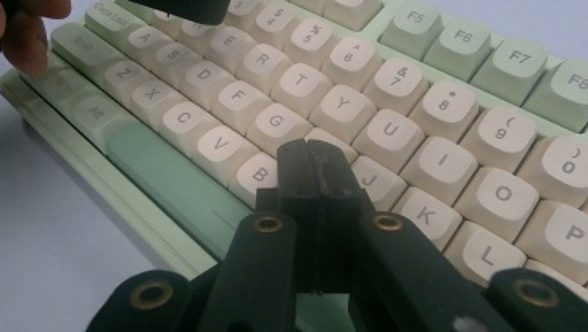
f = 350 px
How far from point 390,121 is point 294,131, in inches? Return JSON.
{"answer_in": 1.3}
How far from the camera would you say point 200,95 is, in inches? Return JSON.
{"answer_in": 5.2}
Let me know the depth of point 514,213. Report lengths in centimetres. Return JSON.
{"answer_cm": 9.9}
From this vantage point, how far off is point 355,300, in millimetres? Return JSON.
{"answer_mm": 71}
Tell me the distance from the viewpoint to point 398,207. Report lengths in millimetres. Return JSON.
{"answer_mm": 103}
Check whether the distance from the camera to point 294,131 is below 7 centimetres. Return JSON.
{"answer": false}
